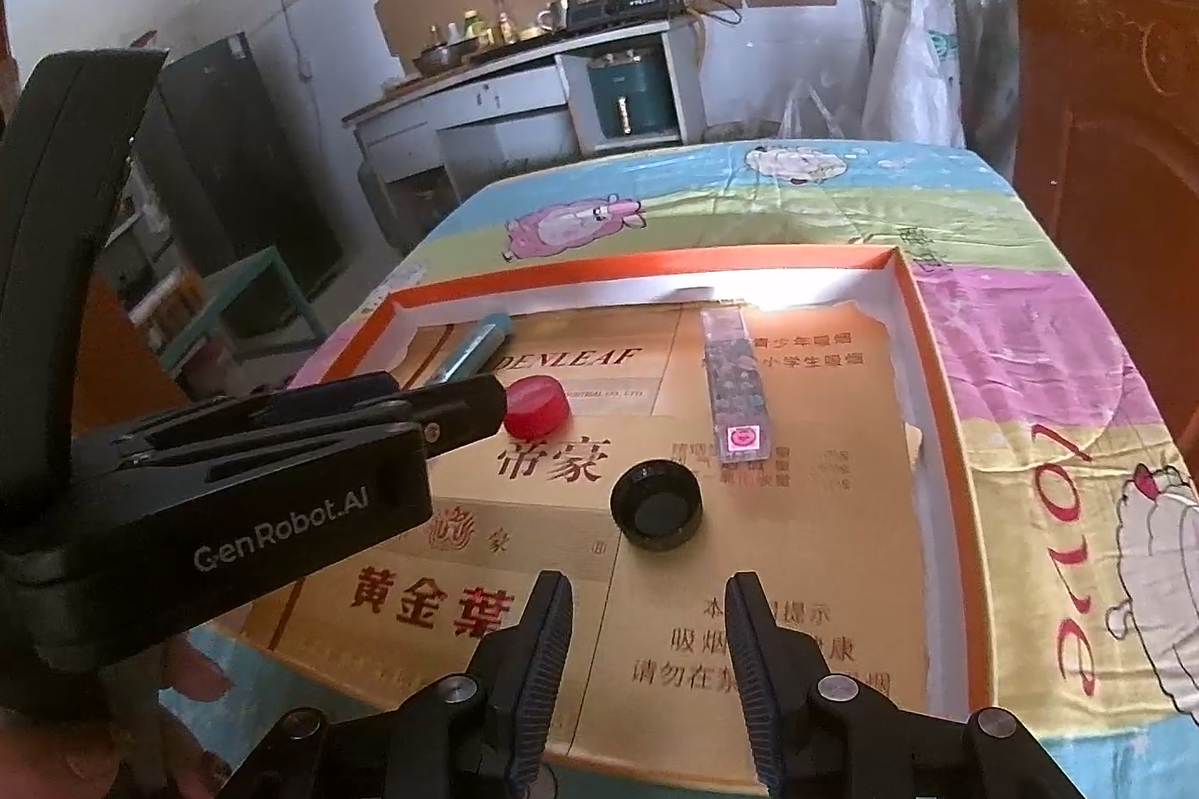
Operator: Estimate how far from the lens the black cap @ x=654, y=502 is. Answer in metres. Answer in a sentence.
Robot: Seen from the camera, the black cap @ x=654, y=502 lies at a depth of 0.179 metres.
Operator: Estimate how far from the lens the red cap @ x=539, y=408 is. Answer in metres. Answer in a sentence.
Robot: Seen from the camera, the red cap @ x=539, y=408 lies at a depth of 0.218 metres.
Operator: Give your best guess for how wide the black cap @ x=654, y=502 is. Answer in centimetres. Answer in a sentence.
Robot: The true width of the black cap @ x=654, y=502 is 3.1 centimetres.
